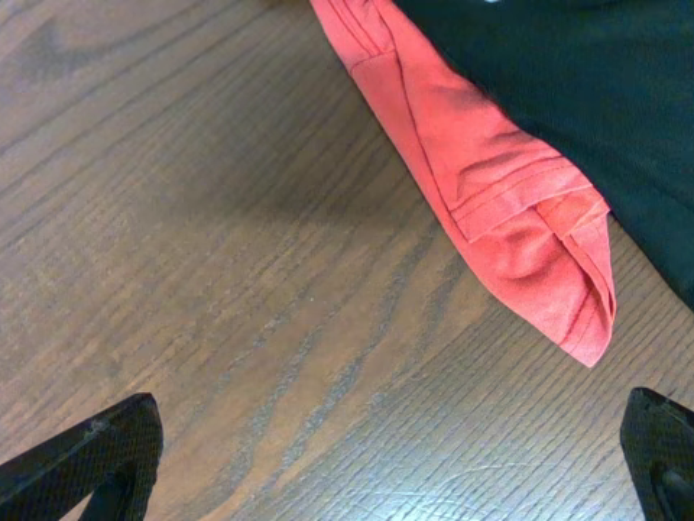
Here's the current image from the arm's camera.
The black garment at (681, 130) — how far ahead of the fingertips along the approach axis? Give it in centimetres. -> 15.8
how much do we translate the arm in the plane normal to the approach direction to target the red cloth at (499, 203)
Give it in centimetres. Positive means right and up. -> [5.1, 0.5]
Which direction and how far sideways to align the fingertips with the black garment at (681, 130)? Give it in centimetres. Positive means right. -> 14.0
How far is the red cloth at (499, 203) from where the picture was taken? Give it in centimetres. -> 21.6
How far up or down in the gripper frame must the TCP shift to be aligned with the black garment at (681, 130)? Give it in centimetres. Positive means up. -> 3.4
